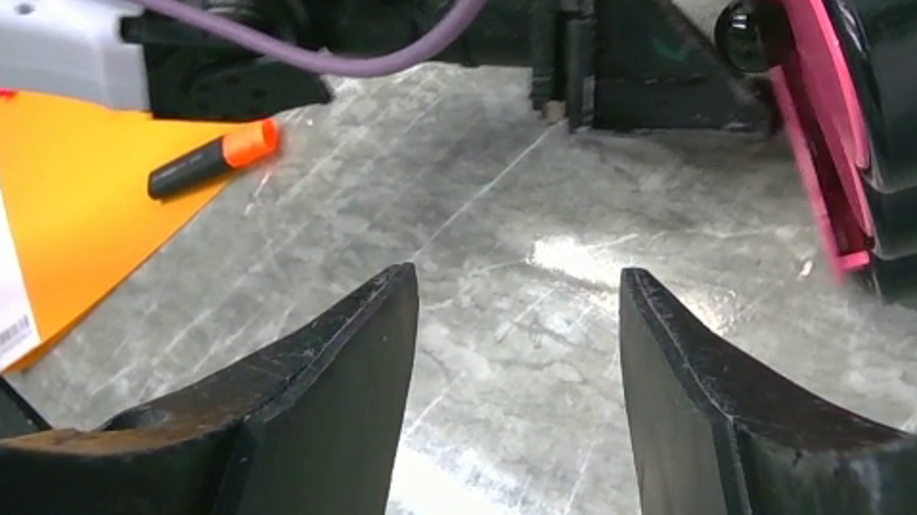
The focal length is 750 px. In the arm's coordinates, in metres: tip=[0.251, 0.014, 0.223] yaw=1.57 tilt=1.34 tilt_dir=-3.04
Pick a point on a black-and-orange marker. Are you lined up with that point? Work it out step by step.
Black-and-orange marker: pixel (240, 148)
Going straight down, the gripper lands at: (723, 431)
Error right in the image: about -0.295 m
Error up in the image: about 0.190 m
Image right, in the arm's axes = (cos(yaw), sin(yaw)) = (cos(1.57), sin(1.57)) = (0.001, 1.000)
Image up, in the arm's axes = (-sin(yaw), cos(yaw)) = (-1.000, 0.001)
Move = error right * image right + error up * image up = -0.295 * (0.001, 1.000) + 0.190 * (-1.000, 0.001) = (-0.190, -0.295) m
Target = tip + move = (0.251, 0.014) + (-0.190, -0.295) = (0.061, -0.281) m
Length of the move = sqrt((-0.190)^2 + (-0.295)^2) = 0.351 m
Lined up (within 0.02 m)? 0.351 >= 0.02, so no
